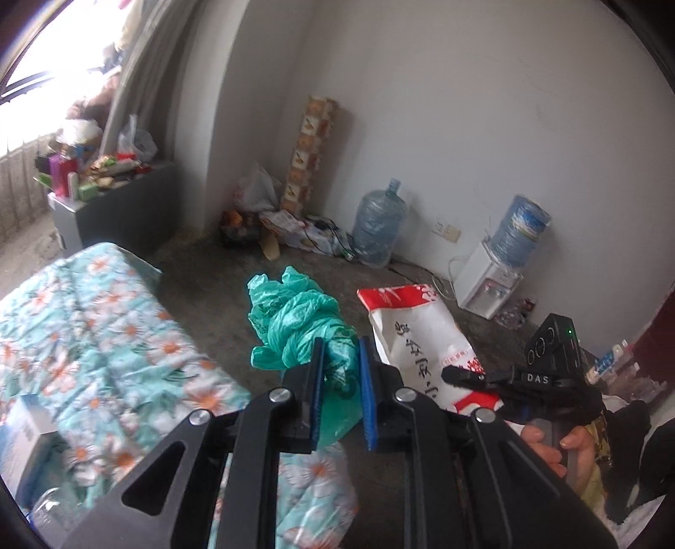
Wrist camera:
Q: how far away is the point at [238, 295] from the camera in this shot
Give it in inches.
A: 40.4 in
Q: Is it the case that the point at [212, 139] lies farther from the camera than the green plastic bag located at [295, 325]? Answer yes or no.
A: yes
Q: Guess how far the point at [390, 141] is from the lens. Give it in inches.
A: 52.0 in
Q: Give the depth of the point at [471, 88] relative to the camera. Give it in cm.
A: 100.9 cm
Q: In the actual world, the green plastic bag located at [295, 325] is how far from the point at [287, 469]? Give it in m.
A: 0.199 m
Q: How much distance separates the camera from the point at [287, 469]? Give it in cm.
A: 21.6 cm
